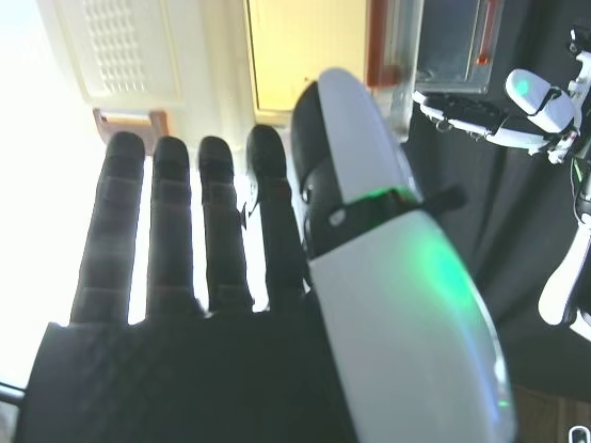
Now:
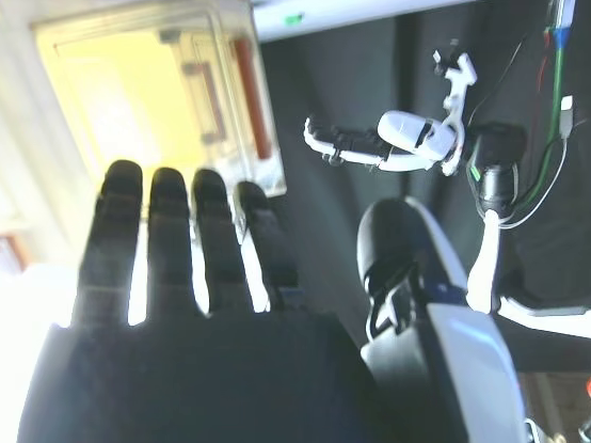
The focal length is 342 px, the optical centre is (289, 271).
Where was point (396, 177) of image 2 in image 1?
[488, 167]
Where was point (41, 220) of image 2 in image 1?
[199, 99]
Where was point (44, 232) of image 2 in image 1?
[198, 112]
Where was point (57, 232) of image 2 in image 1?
[210, 113]
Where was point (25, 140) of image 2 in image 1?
[209, 18]
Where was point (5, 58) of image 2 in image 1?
out of view
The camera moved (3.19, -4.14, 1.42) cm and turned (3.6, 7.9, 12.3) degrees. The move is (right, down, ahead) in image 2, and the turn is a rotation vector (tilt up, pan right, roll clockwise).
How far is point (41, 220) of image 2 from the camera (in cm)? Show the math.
Match in image 1: (199, 99)
Lens distortion: too large to triangulate
Depth ≈ 16.4 cm
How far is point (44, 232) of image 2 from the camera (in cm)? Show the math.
Match in image 1: (198, 112)
Lens distortion: too large to triangulate
Depth ≈ 16.8 cm
